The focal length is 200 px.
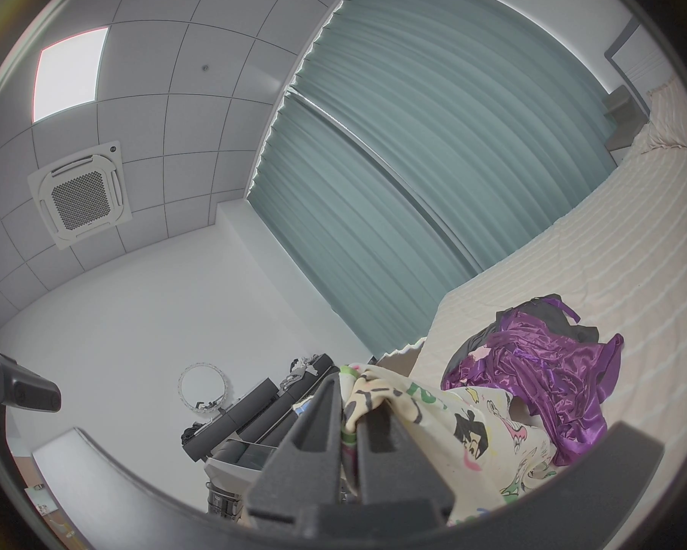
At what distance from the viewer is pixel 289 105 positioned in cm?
162.9

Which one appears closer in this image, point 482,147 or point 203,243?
point 482,147

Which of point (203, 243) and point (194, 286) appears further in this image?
point (203, 243)

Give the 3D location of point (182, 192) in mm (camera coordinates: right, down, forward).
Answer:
(-1827, -942, 1733)

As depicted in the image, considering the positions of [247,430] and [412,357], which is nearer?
[247,430]

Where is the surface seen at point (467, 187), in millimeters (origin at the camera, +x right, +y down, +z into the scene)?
(859, -609, 1157)

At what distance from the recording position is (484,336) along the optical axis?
21.36 inches

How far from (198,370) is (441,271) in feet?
8.038

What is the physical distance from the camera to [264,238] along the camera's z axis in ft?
8.021

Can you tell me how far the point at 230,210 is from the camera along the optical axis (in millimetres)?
2356

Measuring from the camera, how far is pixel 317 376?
6.116ft

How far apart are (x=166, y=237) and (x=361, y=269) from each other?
8.309 ft

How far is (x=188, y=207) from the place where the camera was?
1962mm

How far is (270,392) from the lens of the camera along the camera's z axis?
1.568 m

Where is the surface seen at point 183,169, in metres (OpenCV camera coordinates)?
(-1.668, -1.098, 1.531)

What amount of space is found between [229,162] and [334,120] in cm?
135.8

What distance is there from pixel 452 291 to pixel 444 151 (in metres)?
0.994

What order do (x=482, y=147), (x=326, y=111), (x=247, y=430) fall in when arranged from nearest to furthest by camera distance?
(x=482, y=147)
(x=247, y=430)
(x=326, y=111)

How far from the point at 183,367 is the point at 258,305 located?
3.613ft

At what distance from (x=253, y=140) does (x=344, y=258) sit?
69.96 inches

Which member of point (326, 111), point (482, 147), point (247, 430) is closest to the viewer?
point (482, 147)

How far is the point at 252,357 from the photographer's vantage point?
1.933m

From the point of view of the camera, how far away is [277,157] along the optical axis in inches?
78.87
